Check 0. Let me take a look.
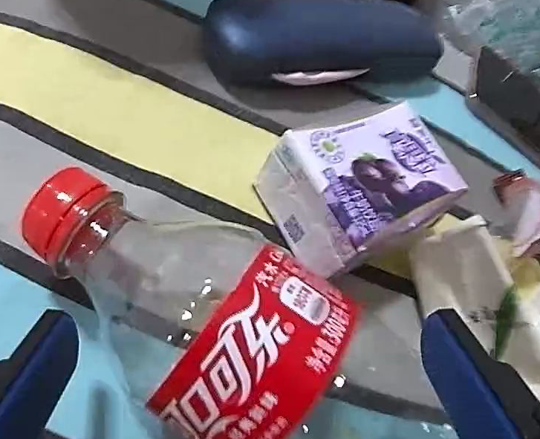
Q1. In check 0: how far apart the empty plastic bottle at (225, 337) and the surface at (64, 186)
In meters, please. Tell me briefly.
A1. Roughly 0.064m.

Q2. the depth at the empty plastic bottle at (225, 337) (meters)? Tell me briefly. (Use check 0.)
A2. Somewhere near 0.095m.

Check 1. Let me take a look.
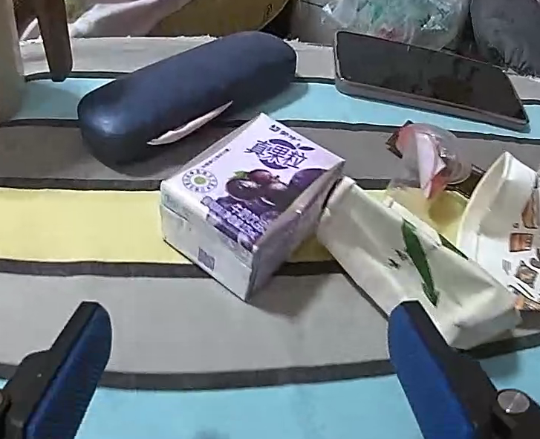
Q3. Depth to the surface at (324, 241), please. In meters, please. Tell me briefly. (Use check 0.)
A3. The camera is 0.155m from the surface at (324, 241).

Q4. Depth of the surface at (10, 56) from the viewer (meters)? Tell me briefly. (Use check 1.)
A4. Depth: 0.217m.

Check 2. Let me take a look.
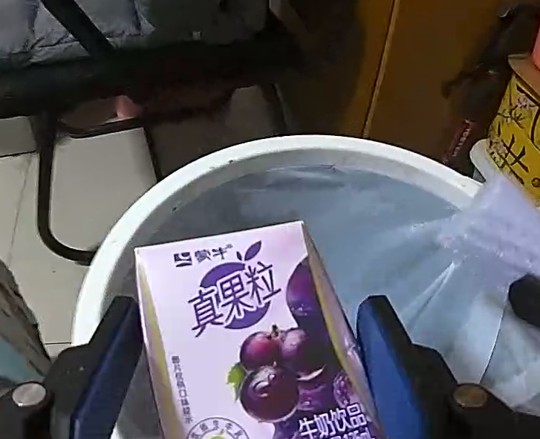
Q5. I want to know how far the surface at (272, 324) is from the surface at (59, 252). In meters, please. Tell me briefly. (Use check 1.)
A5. My estimate is 0.099m.

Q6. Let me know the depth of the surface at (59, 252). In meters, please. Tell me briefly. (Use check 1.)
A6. The surface at (59, 252) sits about 0.189m away.

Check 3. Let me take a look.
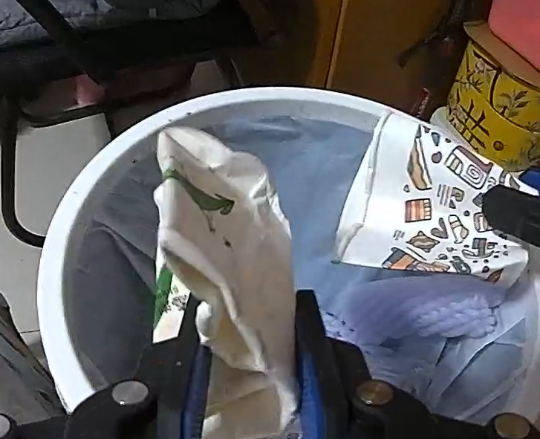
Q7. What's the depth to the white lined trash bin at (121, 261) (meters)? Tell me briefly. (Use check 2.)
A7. Its depth is about 0.200m.

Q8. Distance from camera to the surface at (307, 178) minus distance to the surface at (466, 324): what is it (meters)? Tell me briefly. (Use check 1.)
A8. Around 0.035m deeper.

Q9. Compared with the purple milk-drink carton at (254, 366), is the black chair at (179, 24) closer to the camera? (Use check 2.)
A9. Nope

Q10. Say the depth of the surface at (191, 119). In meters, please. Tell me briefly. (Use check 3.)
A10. It's about 0.247m away.

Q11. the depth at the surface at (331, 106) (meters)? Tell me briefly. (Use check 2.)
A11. It's roughly 0.757m from the lens.

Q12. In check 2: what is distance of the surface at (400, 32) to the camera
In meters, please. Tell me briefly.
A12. Maybe 0.561m.

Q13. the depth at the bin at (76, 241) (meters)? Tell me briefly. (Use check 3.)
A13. Looks like 0.189m.

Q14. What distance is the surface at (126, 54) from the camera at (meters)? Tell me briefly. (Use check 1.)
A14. About 0.286m from the camera.

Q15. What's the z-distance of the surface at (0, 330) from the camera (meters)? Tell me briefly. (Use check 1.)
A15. I'd say 0.160m.

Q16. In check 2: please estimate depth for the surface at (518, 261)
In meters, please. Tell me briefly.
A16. I'd say 0.148m.

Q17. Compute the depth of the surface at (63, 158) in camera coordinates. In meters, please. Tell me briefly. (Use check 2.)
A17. Approximately 0.945m.

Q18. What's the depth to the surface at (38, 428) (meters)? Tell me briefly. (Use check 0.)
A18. I'd say 0.082m.

